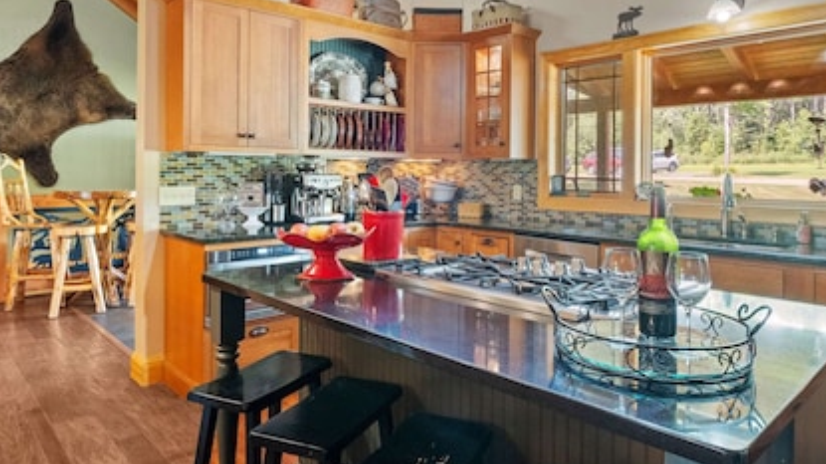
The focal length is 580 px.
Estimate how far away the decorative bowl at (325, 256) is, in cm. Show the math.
Opposite edges: (279, 237), (362, 240)
Physical span ≈ 26.7 cm
Span in the image = sqrt((362 - 279)^2 + (240 - 237)^2) = 83 px
Depth = focal length * physical span / span in the image = 580 * 26.7 / 83 = 186.6 cm
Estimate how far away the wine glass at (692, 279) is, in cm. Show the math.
Opposite edges: (688, 250), (688, 308)
Physical span ≈ 12.7 cm
Span in the image = 308 - 250 = 58 px
Depth = focal length * physical span / span in the image = 580 * 12.7 / 58 = 127.0 cm
